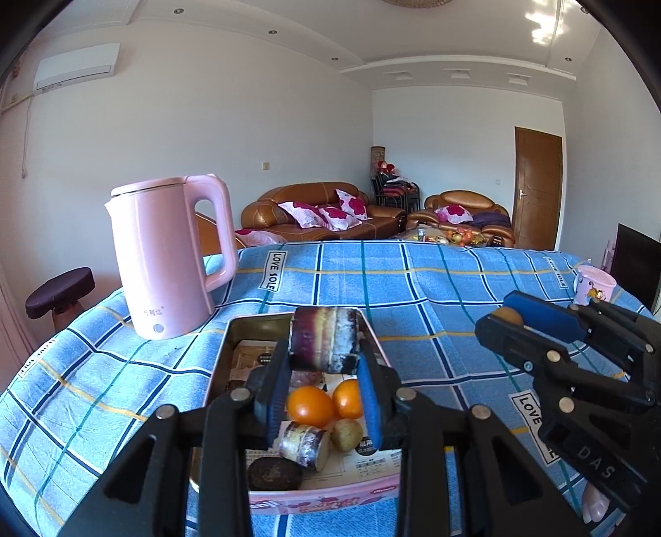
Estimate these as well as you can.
[request] How far does the pink kettle at (165, 256) lie from the point of view of this shot? (Unit: inches) Leave out the unit.
[reply] 11.1
[request] Which is the far one, the pink tin at (326, 498) or the surface at (362, 417)?
[reply] surface at (362, 417)
[request] Looking at this photo, what's the depth of the surface at (351, 369)? (Unit: inches) Leave out the unit.
[reply] 4.2
[request] i need the depth for the surface at (364, 385)
(Unit: inches) Leave out the unit.
[reply] 3.6
[request] what is distance of the surface at (187, 366) to the camera
(Unit: inches) Leave out the unit.
[reply] 9.7
[request] Depth of the surface at (433, 220) from the viewer? (Unit: inches) Leave out the unit.
[reply] 120.7
[request] distance from camera to the surface at (117, 259)? (Unit: inches) Leave out the unit.
[reply] 10.3
